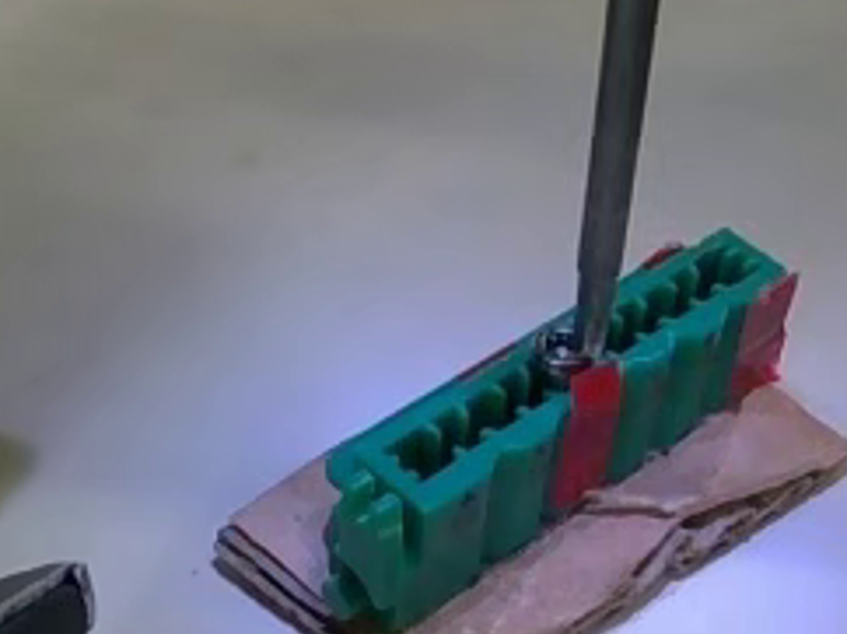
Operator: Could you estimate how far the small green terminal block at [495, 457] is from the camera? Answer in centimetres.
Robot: 10.3 cm
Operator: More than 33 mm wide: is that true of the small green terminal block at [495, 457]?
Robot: no
